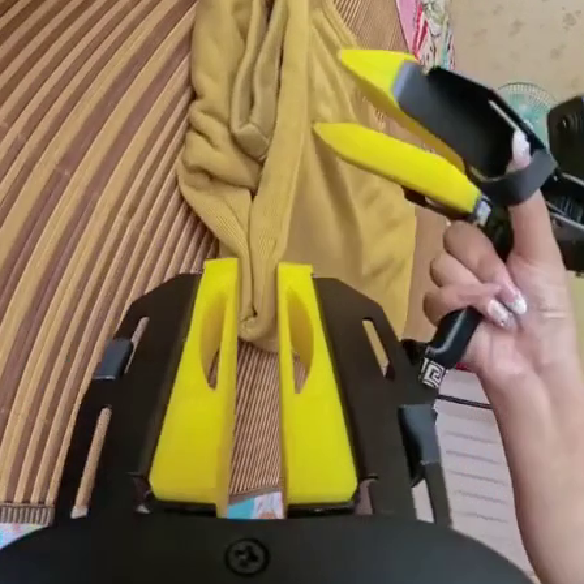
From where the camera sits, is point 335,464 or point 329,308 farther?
point 329,308

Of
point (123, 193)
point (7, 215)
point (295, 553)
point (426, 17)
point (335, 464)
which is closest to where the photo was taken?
point (295, 553)

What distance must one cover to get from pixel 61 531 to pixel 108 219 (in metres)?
0.124

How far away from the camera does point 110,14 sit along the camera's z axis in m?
0.118

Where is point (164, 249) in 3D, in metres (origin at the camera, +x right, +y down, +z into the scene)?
(-0.062, -0.020, 0.171)

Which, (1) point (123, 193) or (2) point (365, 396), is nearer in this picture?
(2) point (365, 396)

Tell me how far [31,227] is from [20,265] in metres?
0.014

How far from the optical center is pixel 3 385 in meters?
0.104

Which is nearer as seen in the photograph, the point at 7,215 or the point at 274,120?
the point at 7,215

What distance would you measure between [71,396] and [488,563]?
149mm

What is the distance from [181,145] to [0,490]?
17.7 cm

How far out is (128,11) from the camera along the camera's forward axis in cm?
12.5

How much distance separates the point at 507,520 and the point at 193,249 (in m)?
2.857

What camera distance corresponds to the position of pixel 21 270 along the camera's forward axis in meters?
0.108

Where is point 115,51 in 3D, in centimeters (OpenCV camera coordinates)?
(-7.5, -10.3, 12.5)

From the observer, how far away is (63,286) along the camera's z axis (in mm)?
124

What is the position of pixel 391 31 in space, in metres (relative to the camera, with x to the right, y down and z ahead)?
(0.180, -0.442, 0.524)

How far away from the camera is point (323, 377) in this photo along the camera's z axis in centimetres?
8.6

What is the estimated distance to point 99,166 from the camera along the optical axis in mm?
131

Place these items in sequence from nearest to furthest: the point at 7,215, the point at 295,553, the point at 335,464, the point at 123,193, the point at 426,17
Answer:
the point at 295,553
the point at 335,464
the point at 7,215
the point at 123,193
the point at 426,17

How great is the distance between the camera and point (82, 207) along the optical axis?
12.8 centimetres

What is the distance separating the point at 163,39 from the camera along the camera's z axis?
146 mm

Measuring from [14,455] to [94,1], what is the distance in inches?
7.40
